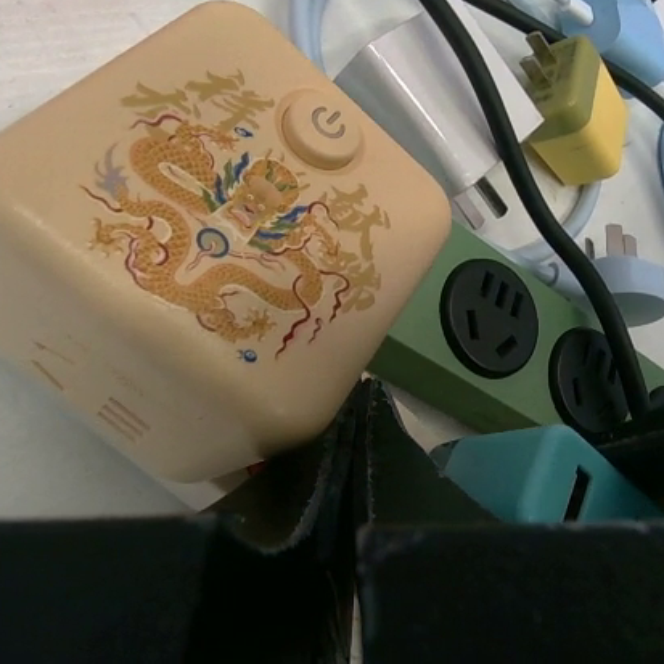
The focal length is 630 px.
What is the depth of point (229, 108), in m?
0.094
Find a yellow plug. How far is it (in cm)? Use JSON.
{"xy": [577, 140], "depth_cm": 24.9}
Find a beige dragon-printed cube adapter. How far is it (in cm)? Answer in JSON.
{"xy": [211, 245], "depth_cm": 8.6}
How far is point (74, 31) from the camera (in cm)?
17.3
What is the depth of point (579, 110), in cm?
23.8
